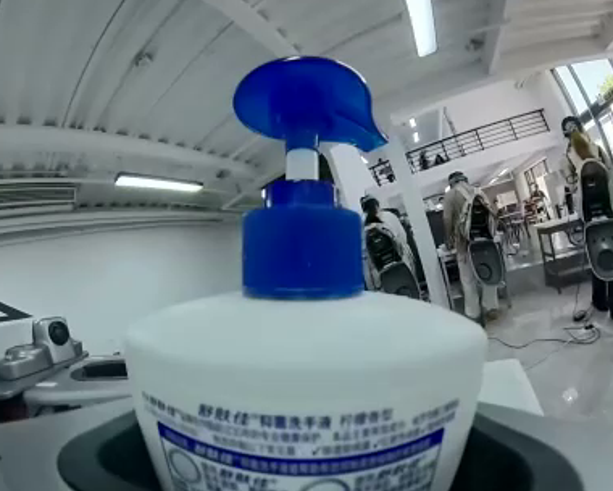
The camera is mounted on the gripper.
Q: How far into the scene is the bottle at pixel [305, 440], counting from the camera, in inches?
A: Approximately 1.8 inches.
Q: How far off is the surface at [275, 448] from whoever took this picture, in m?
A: Somewhere near 0.046 meters.
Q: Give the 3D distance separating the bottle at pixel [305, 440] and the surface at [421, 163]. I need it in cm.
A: approx 960.4 centimeters
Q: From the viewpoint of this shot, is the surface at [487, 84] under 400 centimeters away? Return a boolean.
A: true
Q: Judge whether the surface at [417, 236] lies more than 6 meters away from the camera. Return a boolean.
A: false
